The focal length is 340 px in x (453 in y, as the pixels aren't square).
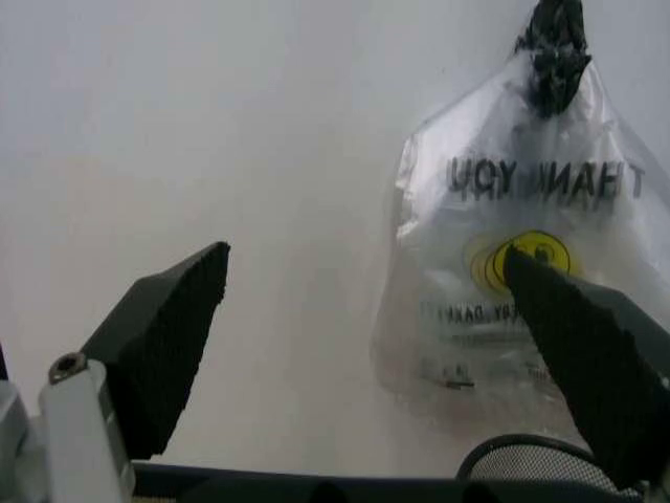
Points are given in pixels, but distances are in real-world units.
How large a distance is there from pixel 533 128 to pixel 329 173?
0.26 metres

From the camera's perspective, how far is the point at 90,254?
0.51m

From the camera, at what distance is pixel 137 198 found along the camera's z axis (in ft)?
1.60

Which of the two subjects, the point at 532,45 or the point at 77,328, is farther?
the point at 77,328

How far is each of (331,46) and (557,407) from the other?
18.36 inches

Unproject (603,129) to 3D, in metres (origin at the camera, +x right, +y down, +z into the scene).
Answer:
(0.313, -0.109, 0.393)

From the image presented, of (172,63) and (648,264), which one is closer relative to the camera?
(648,264)

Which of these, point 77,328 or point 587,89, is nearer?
point 587,89

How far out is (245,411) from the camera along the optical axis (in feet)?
1.80

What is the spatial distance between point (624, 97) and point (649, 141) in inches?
2.35

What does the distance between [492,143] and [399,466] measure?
393mm

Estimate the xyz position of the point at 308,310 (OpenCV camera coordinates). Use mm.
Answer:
(-38, 63, 511)

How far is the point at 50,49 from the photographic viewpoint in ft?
1.46

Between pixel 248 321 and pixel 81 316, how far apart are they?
267 mm

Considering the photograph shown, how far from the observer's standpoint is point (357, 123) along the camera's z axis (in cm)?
45.7

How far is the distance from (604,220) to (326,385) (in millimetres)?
398

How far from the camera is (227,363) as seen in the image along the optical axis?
21.02 inches

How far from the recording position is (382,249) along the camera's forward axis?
0.49 meters

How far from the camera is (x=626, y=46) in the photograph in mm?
430

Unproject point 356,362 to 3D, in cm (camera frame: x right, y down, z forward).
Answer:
(3.5, 12.4, 52.2)

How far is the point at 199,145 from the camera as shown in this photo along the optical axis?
1.537 ft
